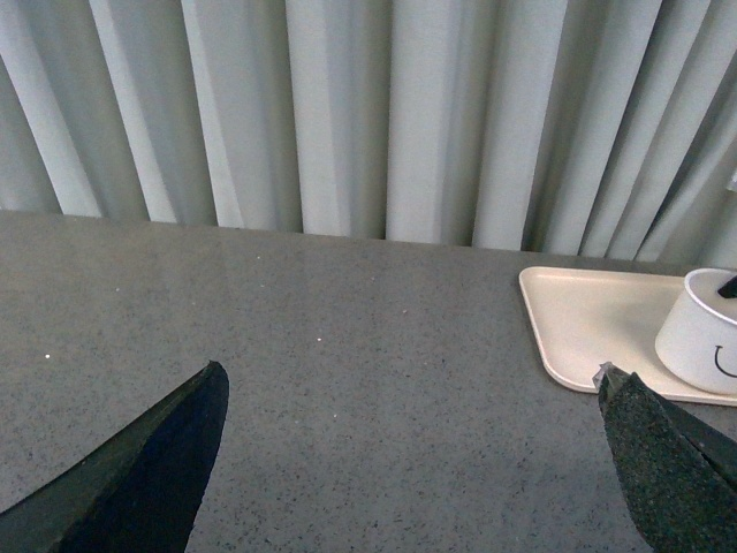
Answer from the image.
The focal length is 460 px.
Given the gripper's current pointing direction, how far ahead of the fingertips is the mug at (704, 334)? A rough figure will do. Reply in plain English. Measured along the approach axis, the fingertips are short of the mug at (704, 334) by 249mm.
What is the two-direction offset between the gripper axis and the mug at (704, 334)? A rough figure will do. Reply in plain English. Aligning the claw with the mug at (704, 334) in the tool frame takes 290mm to the right and 172mm down.
